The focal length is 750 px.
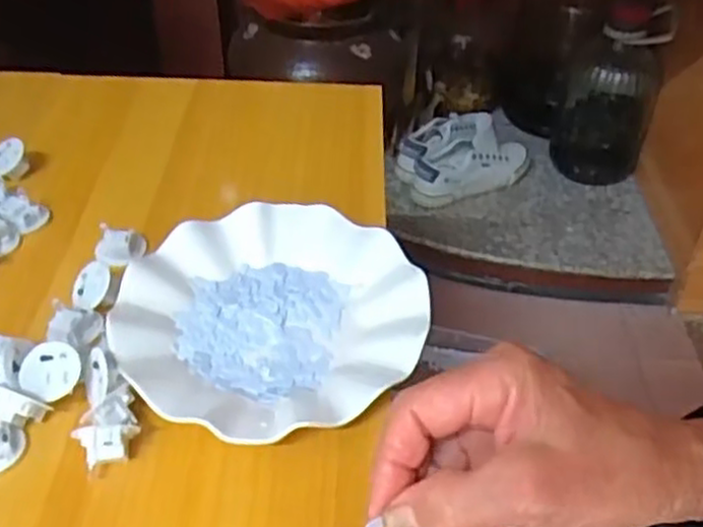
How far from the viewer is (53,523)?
1.231ft

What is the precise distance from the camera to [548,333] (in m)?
1.17

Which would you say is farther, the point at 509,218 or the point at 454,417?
the point at 509,218

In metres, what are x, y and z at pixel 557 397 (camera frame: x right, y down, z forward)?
(0.077, 0.050, 0.277)

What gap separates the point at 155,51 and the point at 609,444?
4.425 feet

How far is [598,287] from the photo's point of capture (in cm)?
120.4

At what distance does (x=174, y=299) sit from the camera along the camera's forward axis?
18.70 inches

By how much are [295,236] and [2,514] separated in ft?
0.79

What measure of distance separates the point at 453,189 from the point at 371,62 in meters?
0.26

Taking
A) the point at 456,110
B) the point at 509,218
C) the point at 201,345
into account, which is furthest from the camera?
the point at 456,110

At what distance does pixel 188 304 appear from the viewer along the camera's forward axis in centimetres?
47.6

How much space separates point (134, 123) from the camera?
0.77 metres

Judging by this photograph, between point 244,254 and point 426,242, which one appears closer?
point 244,254

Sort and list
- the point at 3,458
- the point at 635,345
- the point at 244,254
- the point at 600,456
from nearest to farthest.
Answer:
1. the point at 600,456
2. the point at 3,458
3. the point at 244,254
4. the point at 635,345

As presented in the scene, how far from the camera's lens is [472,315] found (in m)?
1.20

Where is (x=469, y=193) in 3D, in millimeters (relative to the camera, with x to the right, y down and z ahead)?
(208, -123, 1309)

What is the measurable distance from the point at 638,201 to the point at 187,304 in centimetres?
104.4

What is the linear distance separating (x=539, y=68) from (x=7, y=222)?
1193 millimetres

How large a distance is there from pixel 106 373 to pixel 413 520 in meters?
0.21

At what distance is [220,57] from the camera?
1.49 meters

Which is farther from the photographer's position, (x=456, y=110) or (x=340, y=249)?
(x=456, y=110)

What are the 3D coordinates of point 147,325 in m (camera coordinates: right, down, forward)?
(-0.121, 0.037, 0.453)

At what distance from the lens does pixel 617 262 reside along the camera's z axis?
1.20 meters
